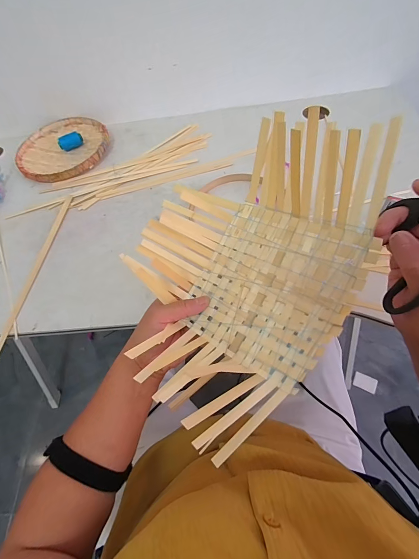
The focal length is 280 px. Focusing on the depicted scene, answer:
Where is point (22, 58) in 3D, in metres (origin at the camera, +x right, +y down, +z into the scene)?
(-0.464, -0.547, 0.696)

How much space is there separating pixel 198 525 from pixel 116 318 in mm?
285

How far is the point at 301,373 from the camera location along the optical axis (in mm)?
256

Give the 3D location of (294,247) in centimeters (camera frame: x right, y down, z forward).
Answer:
(9.3, -3.5, 30.6)

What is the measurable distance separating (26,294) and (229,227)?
1.171 feet

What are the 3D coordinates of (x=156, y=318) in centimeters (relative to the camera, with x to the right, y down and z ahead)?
(-5.9, 4.4, 31.5)

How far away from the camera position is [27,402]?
1.08 meters

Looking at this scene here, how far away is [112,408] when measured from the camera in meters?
0.31

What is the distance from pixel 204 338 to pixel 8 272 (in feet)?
1.30

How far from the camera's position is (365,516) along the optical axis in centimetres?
21.4

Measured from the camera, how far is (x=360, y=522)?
0.689 ft

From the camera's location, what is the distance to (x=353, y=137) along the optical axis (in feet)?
0.79

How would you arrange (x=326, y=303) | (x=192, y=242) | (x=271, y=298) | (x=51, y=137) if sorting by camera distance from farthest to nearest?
(x=51, y=137)
(x=192, y=242)
(x=271, y=298)
(x=326, y=303)

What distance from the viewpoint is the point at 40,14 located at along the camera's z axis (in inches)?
25.40

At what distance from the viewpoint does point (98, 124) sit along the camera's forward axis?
2.246ft

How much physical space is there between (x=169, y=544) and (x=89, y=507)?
0.14 metres

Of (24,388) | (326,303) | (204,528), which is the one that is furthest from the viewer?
(24,388)

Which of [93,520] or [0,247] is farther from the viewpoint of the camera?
[0,247]

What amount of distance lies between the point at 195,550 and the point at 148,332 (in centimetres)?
18.5

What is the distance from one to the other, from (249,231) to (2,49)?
2.684 ft

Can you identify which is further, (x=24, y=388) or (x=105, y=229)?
(x=24, y=388)

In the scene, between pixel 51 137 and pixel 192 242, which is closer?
pixel 192 242

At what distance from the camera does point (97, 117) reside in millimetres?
751
